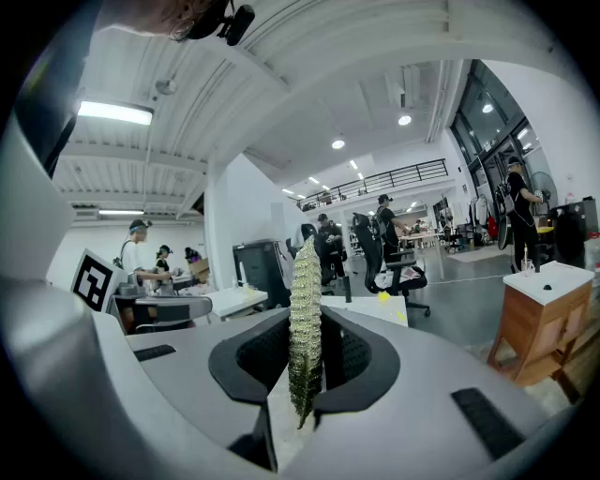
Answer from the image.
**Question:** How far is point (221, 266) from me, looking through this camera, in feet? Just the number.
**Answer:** 5.8

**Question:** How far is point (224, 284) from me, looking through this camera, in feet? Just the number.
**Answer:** 5.8

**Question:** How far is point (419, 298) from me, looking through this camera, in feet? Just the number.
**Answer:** 4.7

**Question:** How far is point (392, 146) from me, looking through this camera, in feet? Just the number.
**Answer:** 16.1

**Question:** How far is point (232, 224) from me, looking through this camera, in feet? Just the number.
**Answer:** 7.3

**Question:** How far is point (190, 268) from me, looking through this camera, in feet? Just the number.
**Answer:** 7.7

